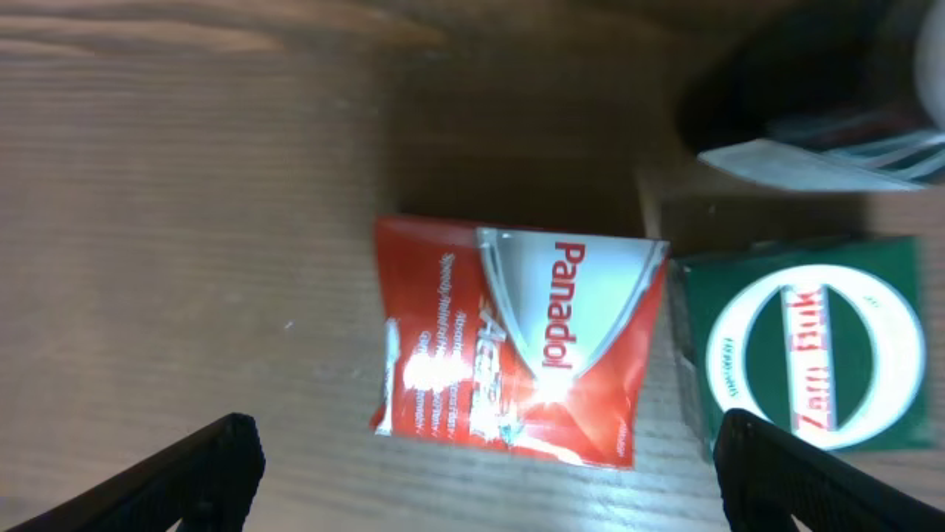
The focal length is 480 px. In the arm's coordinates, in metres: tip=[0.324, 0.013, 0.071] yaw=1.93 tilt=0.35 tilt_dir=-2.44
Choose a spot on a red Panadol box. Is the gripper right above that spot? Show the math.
Red Panadol box: at (520, 308)
Going straight down, the gripper lands at: (492, 361)
Error right in the image ≈ 0.008 m
Error up in the image ≈ 0.016 m
Image right, in the arm's axes = (cos(yaw), sin(yaw)) = (cos(1.93), sin(1.93)) = (-0.352, 0.936)
Image up, in the arm's axes = (-sin(yaw), cos(yaw)) = (-0.936, -0.352)
Move = error right * image right + error up * image up = 0.008 * (-0.352, 0.936) + 0.016 * (-0.936, -0.352) = (-0.018, 0.002) m
Goal = tip + move = (0.324, 0.013) + (-0.018, 0.002) = (0.306, 0.015) m
Length of the move = sqrt((-0.018)^2 + 0.002^2) = 0.018 m
Lined up (within 0.02 m)? 0.018 < 0.02, so yes
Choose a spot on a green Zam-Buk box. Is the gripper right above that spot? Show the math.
Green Zam-Buk box: at (802, 339)
Going straight down, the gripper lands at: (492, 361)
Error right in the image ≈ 0.089 m
Error up in the image ≈ 0.008 m
Image right, in the arm's axes = (cos(yaw), sin(yaw)) = (cos(1.93), sin(1.93)) = (-0.352, 0.936)
Image up, in the arm's axes = (-sin(yaw), cos(yaw)) = (-0.936, -0.352)
Move = error right * image right + error up * image up = 0.089 * (-0.352, 0.936) + 0.008 * (-0.936, -0.352) = (-0.039, 0.080) m
Goal = tip + move = (0.324, 0.013) + (-0.039, 0.080) = (0.285, 0.093) m
Length of the move = sqrt((-0.039)^2 + 0.080^2) = 0.089 m
Lined up (within 0.02 m)? 0.089 >= 0.02, so no
